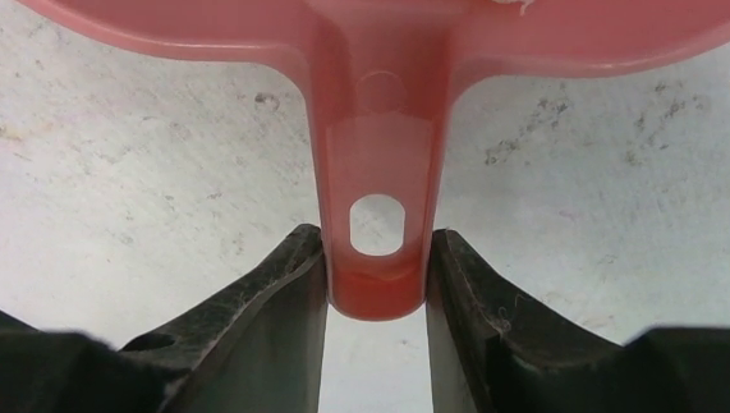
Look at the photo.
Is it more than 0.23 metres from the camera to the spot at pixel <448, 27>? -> No.
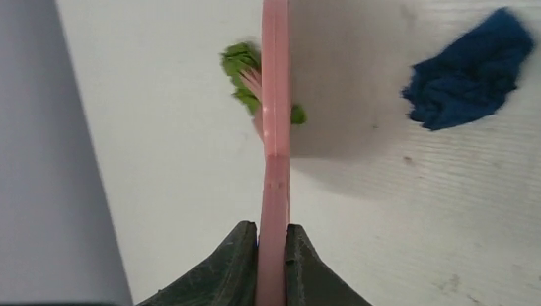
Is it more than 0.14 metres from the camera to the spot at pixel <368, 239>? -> Yes.
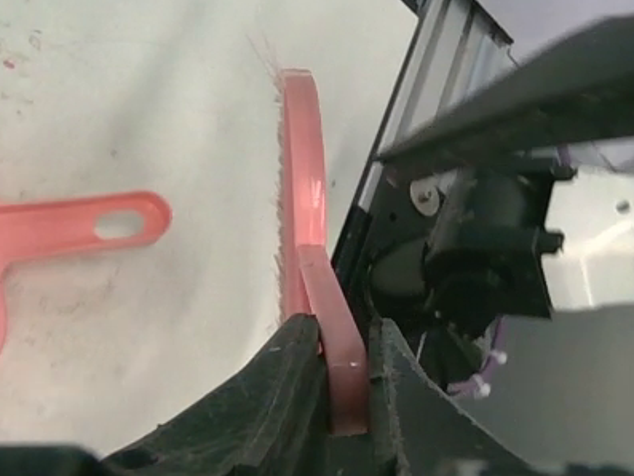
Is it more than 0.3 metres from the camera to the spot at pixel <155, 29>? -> Yes.
